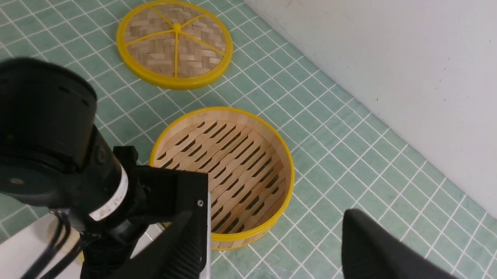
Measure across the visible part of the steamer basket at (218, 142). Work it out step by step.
Physical size ≈ 22.8 cm
Edges: (188, 113), (271, 226)
Apparent size = √((271 - 188)² + (226 - 113)²) = 140 px
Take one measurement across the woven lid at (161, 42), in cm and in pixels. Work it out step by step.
Physical size ≈ 22.5 cm
Edges: (117, 34), (231, 55)
Apparent size = √((231 - 117)² + (55 - 34)²) = 116 px
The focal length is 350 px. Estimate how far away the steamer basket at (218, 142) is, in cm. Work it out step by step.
Depth = focal length × physical size / apparent size = 350 × 22.8 / 140 = 57.0 cm
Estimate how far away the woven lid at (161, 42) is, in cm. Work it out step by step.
Depth = focal length × physical size / apparent size = 350 × 22.5 / 116 = 67.9 cm
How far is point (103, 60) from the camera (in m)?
0.67
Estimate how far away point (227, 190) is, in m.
0.56
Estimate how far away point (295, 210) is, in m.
0.60
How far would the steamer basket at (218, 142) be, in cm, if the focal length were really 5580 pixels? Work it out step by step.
Depth = focal length × physical size / apparent size = 5580 × 22.8 / 140 = 908.7 cm
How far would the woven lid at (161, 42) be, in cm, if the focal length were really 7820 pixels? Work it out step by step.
Depth = focal length × physical size / apparent size = 7820 × 22.5 / 116 = 1516.8 cm
